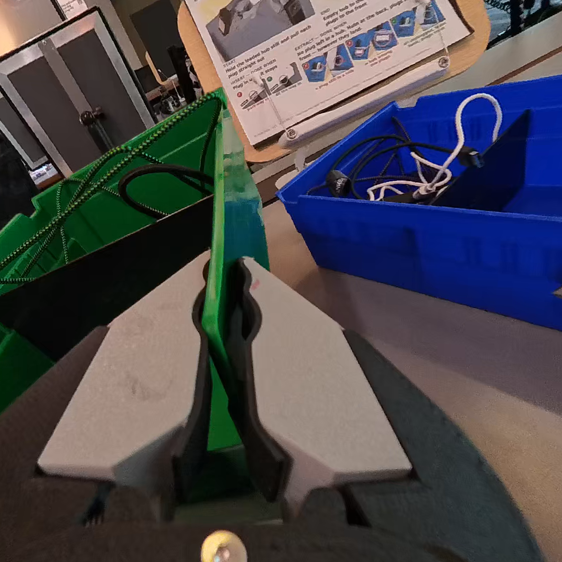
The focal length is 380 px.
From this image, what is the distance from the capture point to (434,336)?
32.8cm

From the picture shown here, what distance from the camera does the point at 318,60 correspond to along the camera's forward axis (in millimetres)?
491

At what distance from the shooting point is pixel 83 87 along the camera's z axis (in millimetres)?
747

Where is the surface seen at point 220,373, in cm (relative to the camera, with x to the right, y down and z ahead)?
(-1.9, 2.7, 10.8)

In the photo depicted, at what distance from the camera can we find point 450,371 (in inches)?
11.78

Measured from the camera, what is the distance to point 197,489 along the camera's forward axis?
0.12 meters

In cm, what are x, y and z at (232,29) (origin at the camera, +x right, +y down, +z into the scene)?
(-6.8, -31.4, 48.4)

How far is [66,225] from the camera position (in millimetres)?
328

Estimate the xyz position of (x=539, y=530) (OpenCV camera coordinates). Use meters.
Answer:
(0.127, 0.127, 0.213)

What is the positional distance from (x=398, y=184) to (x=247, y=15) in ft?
0.93

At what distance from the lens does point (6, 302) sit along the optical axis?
0.721ft

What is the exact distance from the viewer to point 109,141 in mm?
794

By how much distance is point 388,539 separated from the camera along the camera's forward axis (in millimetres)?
53
